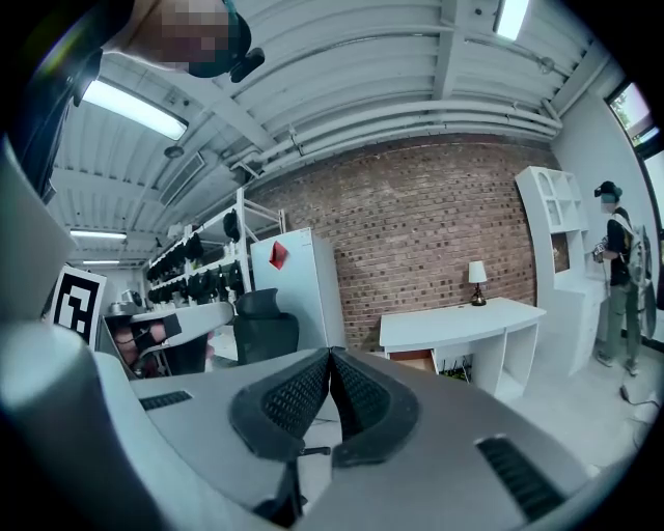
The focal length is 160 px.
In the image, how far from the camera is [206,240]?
5.142ft

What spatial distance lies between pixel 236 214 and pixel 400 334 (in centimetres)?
148.9

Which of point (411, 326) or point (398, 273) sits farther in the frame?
point (398, 273)

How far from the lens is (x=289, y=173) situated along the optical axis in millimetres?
1708

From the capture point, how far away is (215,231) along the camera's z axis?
140.5 cm

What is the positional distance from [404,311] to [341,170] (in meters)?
1.588

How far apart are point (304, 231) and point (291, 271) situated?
273 mm

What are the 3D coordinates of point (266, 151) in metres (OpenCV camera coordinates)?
(-0.683, -1.174, 1.299)

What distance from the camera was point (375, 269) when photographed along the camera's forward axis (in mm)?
1461

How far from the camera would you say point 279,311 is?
31.63 inches

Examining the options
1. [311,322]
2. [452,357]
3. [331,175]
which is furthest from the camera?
[331,175]

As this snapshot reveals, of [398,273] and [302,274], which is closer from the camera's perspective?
[302,274]

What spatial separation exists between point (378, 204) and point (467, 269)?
106.1 cm

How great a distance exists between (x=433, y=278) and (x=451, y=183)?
975 millimetres

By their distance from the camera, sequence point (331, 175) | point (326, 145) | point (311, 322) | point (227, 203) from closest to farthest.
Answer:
point (311, 322) < point (326, 145) < point (331, 175) < point (227, 203)

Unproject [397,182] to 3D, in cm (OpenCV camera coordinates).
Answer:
(63.7, -85.2, 137.5)

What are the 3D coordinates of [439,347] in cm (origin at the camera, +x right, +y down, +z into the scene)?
(96.7, 73.5, 118.0)

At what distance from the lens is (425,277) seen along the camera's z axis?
1.329m

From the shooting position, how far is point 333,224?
5.142 feet

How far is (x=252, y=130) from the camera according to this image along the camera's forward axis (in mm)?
1185

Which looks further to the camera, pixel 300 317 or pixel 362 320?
pixel 362 320

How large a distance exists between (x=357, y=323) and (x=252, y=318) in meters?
1.009

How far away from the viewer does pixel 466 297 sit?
121.4 centimetres
